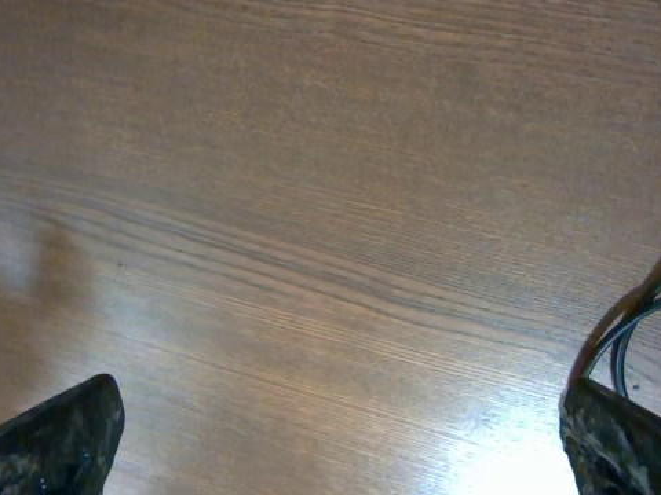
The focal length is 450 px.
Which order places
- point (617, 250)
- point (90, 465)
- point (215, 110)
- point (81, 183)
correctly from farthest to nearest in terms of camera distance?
point (81, 183) > point (215, 110) > point (617, 250) > point (90, 465)

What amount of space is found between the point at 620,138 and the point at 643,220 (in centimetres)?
5.1

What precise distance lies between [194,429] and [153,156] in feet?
0.68

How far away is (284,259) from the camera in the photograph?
307mm

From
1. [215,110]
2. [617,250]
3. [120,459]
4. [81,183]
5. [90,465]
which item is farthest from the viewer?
[120,459]

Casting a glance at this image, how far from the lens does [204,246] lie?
318 millimetres

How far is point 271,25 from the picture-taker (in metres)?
0.29

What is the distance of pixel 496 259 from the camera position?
0.28 m

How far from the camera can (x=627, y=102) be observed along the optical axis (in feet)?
0.82

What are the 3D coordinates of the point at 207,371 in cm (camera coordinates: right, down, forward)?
(-9.1, 9.2, 33.4)

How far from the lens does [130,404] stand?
0.35 metres

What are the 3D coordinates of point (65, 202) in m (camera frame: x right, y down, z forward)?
(-0.197, -0.033, 0.337)

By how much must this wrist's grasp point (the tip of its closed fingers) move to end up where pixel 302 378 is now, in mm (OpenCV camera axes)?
(-22, 59, 224)

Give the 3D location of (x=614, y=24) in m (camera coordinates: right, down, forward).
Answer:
(0.161, -0.127, 0.245)

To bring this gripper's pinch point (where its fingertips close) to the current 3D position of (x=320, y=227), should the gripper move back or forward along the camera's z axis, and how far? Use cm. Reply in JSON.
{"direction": "forward", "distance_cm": 20.4}

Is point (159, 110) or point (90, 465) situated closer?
point (90, 465)

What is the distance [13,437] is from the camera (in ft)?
0.22

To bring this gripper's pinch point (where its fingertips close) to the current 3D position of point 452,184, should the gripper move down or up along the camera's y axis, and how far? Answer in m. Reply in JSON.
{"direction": "up", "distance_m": 0.074}

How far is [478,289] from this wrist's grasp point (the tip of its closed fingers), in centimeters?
21.0

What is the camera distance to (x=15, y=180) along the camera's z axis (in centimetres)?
34.3

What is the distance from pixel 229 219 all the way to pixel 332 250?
0.07 meters

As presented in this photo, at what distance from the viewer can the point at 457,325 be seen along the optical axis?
0.29 meters

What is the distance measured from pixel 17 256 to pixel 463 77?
35.3 cm

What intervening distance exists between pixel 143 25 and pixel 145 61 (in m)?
0.02

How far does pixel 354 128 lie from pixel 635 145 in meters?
0.17

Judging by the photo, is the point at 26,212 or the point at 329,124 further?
the point at 26,212

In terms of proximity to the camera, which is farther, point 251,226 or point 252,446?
point 252,446
